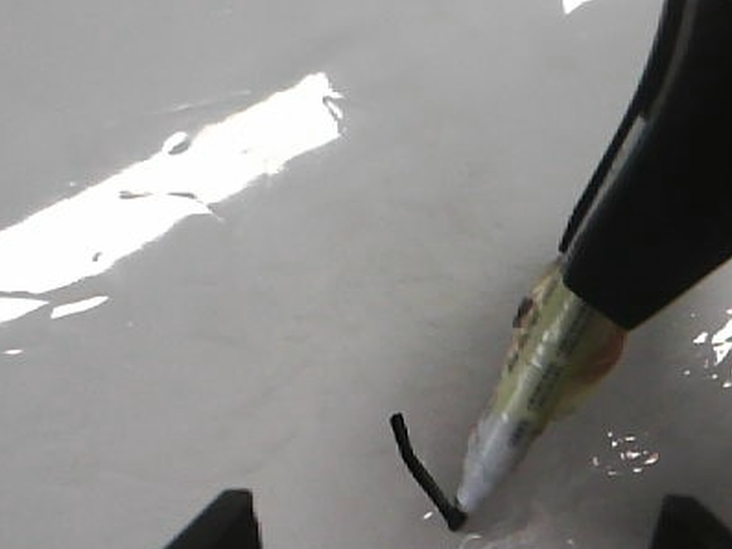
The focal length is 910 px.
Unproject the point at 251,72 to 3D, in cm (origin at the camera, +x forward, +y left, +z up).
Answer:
(29.3, 3.5, 6.3)

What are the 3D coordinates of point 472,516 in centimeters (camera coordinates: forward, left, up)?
(25.0, -3.0, -6.7)

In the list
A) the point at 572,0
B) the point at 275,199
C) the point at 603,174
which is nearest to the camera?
the point at 603,174

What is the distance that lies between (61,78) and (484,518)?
0.174m

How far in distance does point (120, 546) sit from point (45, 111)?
12.4 centimetres

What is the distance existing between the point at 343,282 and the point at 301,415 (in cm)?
4.3

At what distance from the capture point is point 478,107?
310 mm

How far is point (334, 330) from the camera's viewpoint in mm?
263

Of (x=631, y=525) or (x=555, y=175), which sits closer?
(x=631, y=525)

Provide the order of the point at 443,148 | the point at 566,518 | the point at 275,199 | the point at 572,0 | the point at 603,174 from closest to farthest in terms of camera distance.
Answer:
the point at 603,174, the point at 566,518, the point at 275,199, the point at 443,148, the point at 572,0

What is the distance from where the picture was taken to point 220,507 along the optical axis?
10.3 cm

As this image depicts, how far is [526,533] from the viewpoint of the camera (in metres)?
0.251

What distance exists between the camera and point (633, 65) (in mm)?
336

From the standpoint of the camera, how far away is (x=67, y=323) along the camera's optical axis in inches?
9.69

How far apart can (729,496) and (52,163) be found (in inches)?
8.75

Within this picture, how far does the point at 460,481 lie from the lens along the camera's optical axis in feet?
0.830

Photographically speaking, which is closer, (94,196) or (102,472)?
(102,472)

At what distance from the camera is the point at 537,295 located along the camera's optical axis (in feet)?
0.746

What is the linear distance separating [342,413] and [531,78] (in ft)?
0.472

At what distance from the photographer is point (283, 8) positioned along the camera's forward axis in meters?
0.306

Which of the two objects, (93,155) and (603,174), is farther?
(93,155)

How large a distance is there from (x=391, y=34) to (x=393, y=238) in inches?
3.06

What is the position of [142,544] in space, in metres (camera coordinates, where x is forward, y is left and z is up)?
(0.227, 0.054, -0.066)
